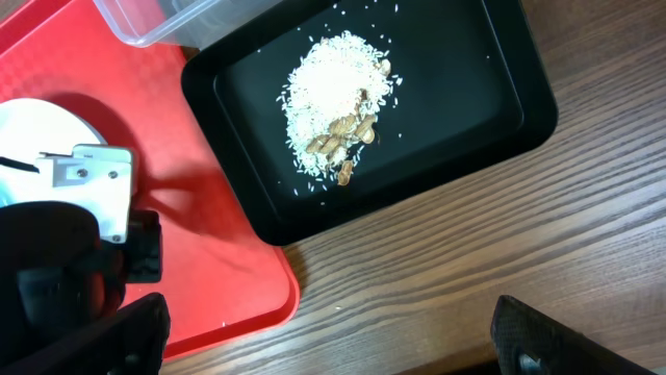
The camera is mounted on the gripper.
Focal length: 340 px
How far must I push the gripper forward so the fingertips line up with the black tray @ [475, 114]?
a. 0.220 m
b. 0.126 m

a.

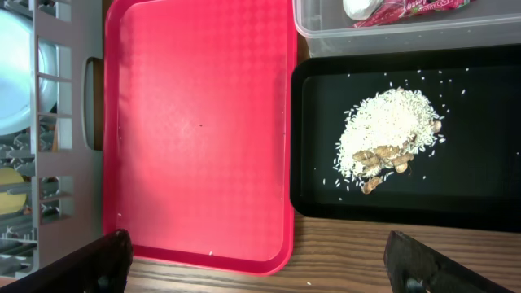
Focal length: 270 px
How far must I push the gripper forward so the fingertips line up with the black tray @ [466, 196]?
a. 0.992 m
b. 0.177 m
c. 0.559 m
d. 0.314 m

b.

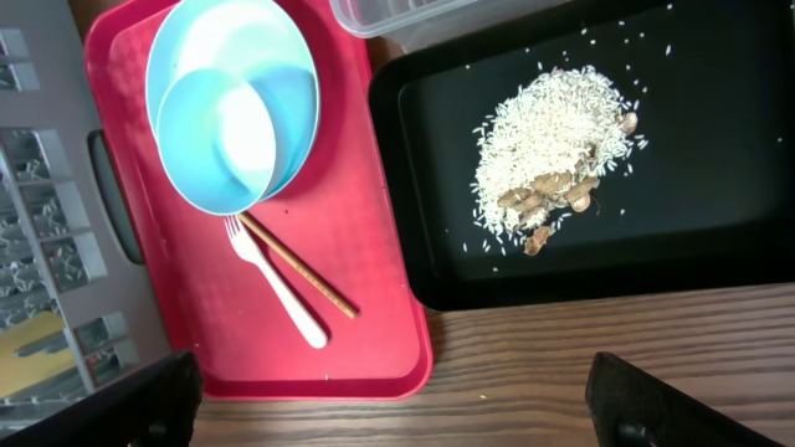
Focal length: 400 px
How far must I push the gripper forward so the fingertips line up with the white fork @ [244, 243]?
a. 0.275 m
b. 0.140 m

a.

